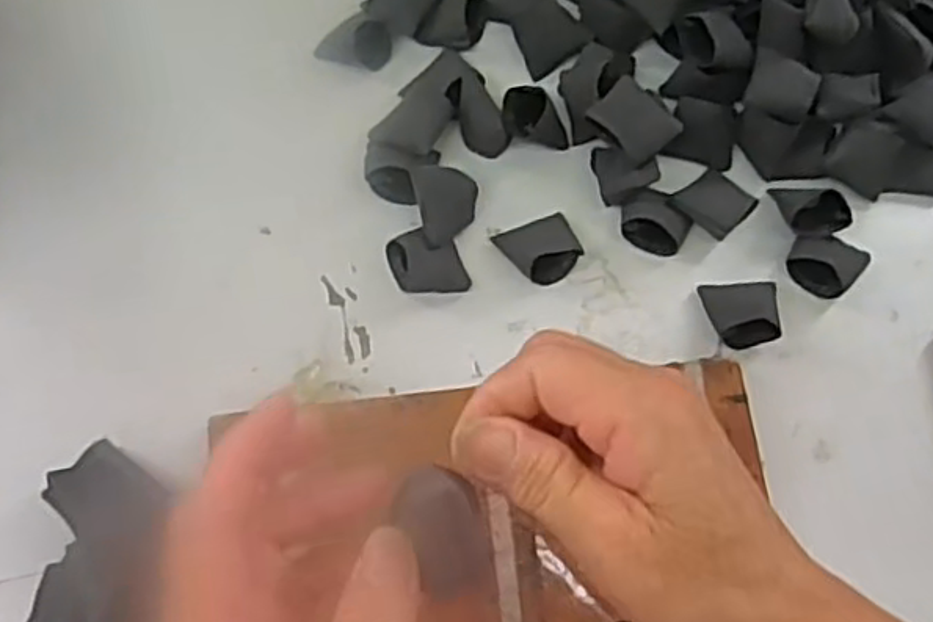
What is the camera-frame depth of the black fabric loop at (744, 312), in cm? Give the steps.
Opposite edges: (704, 312), (779, 312)
Actual span across the view ≈ 4.1 cm
Span in the image = 779 - 704 = 75 px
Focal length ≈ 920 px
Depth = focal length * actual span / span in the image = 920 * 4.1 / 75 = 50.3 cm
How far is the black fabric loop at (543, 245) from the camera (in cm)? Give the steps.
Opposite edges: (510, 262), (578, 238)
Actual span across the view ≈ 3.9 cm
Span in the image = sqrt((578 - 510)^2 + (262 - 238)^2) = 72 px
Depth = focal length * actual span / span in the image = 920 * 3.9 / 72 = 49.8 cm
